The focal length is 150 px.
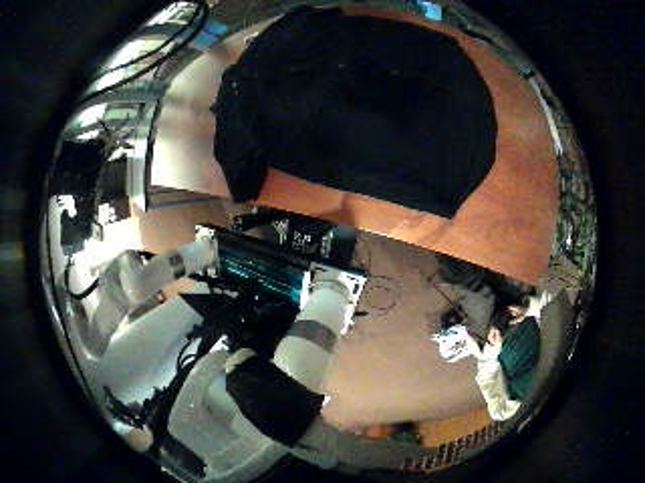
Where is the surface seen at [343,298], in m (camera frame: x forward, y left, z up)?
(0.322, -0.058, -0.137)

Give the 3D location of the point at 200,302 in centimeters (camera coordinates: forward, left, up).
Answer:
(38.2, 37.1, -20.8)

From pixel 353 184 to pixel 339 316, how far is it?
244 mm

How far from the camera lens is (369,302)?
1114 millimetres

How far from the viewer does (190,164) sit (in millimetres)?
349

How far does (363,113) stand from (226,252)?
51.4 cm

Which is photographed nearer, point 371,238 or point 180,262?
point 180,262

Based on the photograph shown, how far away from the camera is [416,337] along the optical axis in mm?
1044

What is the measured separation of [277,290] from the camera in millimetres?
421

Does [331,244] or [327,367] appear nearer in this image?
[327,367]

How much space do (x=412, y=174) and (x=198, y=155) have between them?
1.705 ft

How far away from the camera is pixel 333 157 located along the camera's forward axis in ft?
0.753

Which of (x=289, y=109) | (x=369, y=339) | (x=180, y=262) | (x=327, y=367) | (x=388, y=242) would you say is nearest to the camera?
(x=327, y=367)

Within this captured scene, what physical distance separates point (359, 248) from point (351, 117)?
0.905 meters

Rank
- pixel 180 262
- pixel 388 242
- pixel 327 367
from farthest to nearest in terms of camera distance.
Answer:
pixel 388 242 > pixel 180 262 > pixel 327 367

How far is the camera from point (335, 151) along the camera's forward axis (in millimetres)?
226

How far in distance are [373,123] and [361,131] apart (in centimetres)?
2.4

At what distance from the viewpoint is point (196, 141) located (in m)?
0.321

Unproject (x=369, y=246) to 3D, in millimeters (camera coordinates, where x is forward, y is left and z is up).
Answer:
(1002, -356, -62)

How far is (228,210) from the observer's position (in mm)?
1336

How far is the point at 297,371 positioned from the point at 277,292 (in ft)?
0.932

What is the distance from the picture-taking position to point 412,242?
223 millimetres

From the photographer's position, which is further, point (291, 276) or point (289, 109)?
point (291, 276)
